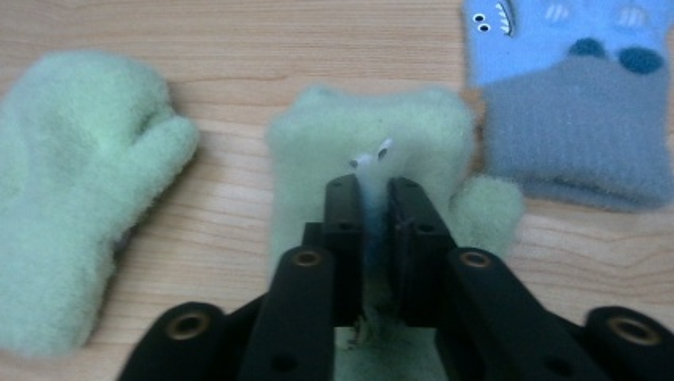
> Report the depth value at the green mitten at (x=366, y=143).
96 mm
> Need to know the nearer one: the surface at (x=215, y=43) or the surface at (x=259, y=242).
the surface at (x=259, y=242)
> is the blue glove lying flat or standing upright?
It's lying flat.
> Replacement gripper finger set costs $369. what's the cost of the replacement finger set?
$369
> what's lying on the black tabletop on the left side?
The tabletop isn't black, it's light wood grain, and a green mitten is lying on the left.
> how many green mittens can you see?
There are two green mittens.
